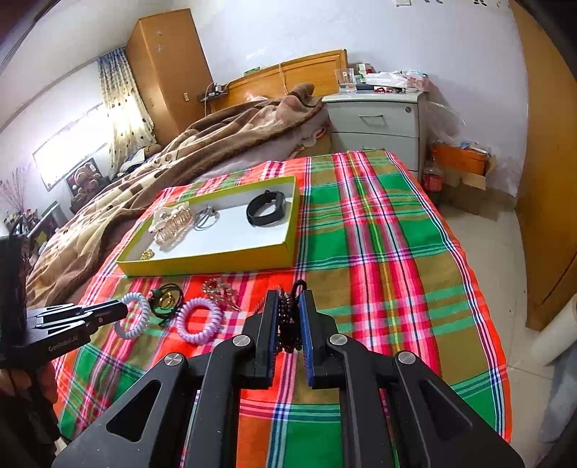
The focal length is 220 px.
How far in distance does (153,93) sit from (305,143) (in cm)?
191.3

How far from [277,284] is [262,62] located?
1818 mm

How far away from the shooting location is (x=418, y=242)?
205 mm

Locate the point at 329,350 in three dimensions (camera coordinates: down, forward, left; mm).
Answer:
(39, 72, -15)

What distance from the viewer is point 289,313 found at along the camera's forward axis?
115 millimetres

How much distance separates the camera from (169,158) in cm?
104.2

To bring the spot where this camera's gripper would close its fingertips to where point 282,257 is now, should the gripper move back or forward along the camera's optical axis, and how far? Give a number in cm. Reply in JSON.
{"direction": "forward", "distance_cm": 8.8}

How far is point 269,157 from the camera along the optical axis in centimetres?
72.9

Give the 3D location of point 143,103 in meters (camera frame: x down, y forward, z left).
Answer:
(-1.616, 1.802, 1.667)

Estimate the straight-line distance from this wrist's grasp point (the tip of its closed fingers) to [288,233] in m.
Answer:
0.101

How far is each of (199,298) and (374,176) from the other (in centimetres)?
30.0

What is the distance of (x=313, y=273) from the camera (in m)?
0.212

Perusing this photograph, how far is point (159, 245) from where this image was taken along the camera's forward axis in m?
0.317

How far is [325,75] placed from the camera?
3.352ft

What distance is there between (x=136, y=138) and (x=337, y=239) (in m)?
2.803

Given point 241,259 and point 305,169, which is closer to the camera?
point 241,259

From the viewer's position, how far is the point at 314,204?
12.05 inches

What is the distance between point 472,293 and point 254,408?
203 millimetres

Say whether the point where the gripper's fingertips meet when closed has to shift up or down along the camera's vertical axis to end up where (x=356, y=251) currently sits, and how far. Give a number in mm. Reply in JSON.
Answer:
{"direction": "up", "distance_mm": 27}

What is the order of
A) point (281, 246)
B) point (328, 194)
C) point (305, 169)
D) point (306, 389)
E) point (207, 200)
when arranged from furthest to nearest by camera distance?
point (305, 169), point (207, 200), point (328, 194), point (281, 246), point (306, 389)

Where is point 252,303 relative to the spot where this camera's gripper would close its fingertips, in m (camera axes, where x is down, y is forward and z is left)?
(0.023, 0.075, 0.033)

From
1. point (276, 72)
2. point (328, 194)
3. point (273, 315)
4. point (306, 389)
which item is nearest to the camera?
point (273, 315)

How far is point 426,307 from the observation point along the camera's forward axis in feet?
0.500

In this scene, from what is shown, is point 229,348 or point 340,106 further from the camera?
point 340,106

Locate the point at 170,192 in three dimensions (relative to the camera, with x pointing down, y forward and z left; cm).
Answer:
(-12.6, 50.3, 29.9)

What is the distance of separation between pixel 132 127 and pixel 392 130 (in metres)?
2.660

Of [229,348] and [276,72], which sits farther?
[276,72]
